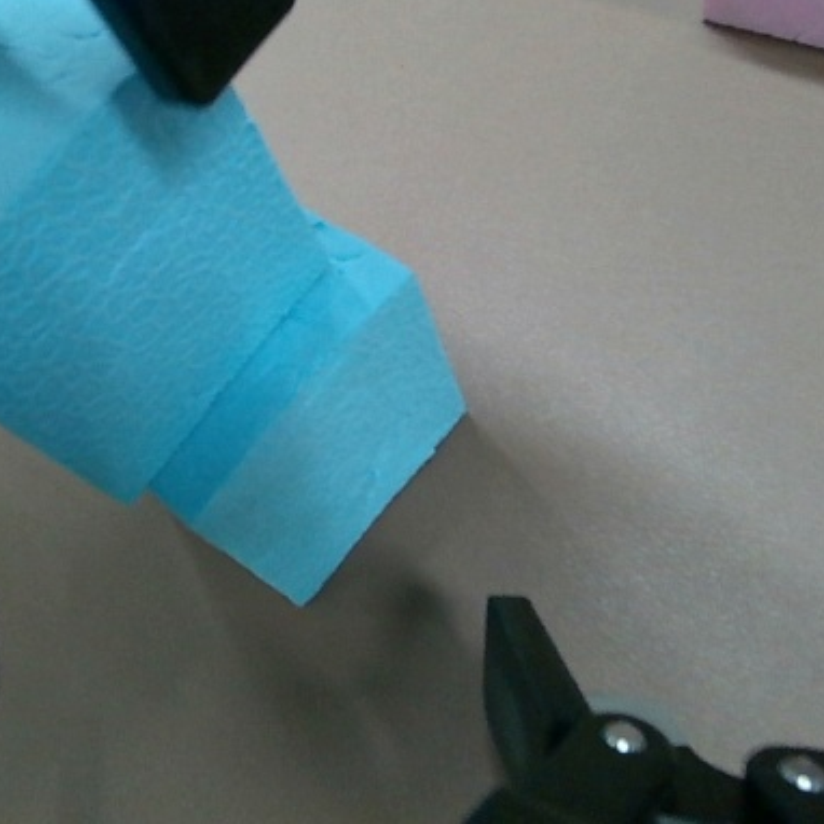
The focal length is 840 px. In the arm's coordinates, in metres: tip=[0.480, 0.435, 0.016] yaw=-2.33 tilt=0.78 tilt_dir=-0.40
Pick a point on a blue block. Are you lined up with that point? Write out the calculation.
Blue block: at (70, 246)
Where the gripper would land if lowered straight down: (294, 643)
Error right in the picture ~ 0.008 m (measured parallel to the ground, though from here the point appears left of the landing spot)
Error up in the picture ~ 0.028 m
Picture right, in the arm's axes = (cos(yaw), sin(yaw)) = (cos(-2.33), sin(-2.33)) = (-0.688, -0.725)
Picture up, in the arm's axes = (-sin(yaw), cos(yaw)) = (0.725, -0.688)
Move = error right * picture right + error up * picture up = 0.008 * (-0.688, -0.725) + 0.028 * (0.725, -0.688) = (0.015, -0.025) m
Target = tip + move = (0.480, 0.435) + (0.015, -0.025) = (0.495, 0.410) m
Length of the move = sqrt(0.015**2 + (-0.025)**2) = 0.029 m
Lined up (within 0.02 m)? 0.029 >= 0.02, so no
